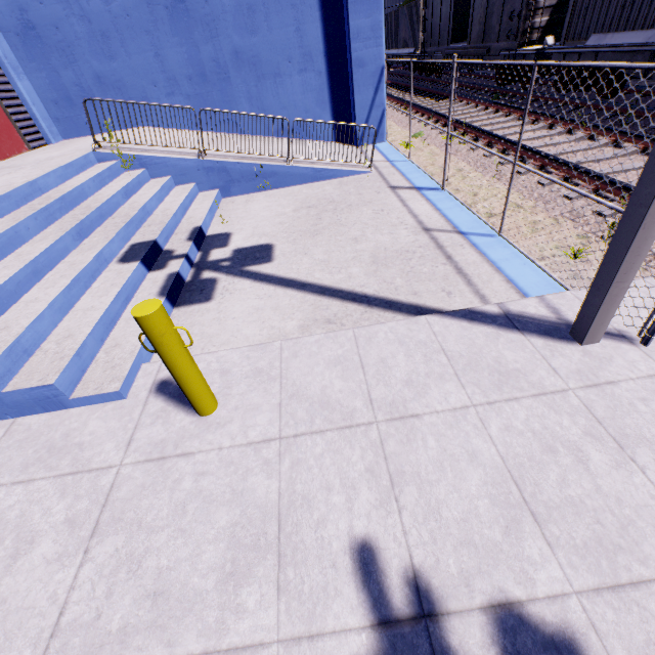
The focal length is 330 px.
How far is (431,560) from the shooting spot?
1.98 metres

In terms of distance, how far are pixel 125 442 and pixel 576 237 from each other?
6.21 metres

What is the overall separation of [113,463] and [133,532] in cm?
71

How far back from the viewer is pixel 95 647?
6.17 ft

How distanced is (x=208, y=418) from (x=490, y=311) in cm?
312

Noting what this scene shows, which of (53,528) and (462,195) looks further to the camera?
(462,195)

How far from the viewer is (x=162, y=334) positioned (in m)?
2.41

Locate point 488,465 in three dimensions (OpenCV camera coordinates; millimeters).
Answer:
(1159, 990, 2355)

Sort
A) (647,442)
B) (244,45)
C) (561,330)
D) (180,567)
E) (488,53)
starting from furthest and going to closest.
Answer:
(488,53), (244,45), (561,330), (647,442), (180,567)

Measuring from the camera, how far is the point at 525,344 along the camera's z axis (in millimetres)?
3174

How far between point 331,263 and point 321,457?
3.23 m

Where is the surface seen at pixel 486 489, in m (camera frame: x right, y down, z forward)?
(1.09, 1.11, 2.23)

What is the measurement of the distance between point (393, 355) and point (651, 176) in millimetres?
2268

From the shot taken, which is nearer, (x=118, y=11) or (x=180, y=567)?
(x=180, y=567)

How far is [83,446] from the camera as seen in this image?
296 centimetres

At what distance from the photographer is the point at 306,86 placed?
9.94 metres

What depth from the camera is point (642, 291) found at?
139 inches

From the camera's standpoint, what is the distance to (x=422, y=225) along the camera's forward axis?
5.66m

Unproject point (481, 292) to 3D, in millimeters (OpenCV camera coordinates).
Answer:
(1901, -436, 4043)

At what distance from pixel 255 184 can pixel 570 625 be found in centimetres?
890

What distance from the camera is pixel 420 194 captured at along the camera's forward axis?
22.2 feet

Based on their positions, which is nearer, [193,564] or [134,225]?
[193,564]

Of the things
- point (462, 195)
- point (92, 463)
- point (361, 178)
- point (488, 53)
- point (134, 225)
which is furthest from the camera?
point (488, 53)
